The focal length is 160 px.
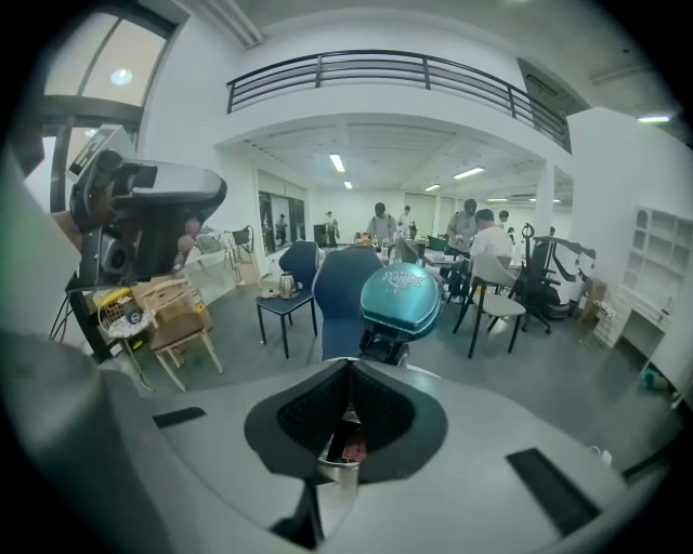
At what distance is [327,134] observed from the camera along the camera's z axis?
8.436 feet

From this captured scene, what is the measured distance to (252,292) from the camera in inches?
99.62

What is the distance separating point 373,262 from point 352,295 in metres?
0.240

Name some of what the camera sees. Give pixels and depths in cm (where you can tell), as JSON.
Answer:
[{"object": "blue plastic chair", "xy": [337, 304], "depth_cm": 100.0}, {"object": "glossy teal domed vessel", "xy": [401, 304]}]

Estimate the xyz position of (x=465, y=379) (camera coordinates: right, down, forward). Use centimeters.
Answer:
(90.6, 77.5, 101.9)

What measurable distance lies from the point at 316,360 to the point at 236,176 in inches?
145.54

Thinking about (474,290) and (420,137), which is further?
(420,137)

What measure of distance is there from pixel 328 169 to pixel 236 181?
2.974 metres

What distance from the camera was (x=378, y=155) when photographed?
3.605 metres

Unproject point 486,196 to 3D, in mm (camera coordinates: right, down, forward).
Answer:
(5950, -3664, 5443)

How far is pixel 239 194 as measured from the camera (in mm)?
2830

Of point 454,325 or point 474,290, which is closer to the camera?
point 474,290

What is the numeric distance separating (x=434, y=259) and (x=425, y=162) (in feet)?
10.885

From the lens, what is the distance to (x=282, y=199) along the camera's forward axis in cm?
495.2

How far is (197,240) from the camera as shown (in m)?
1.524

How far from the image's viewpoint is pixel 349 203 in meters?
5.923

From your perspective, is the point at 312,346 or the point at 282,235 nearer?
the point at 312,346

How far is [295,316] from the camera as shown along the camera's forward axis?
1931 millimetres
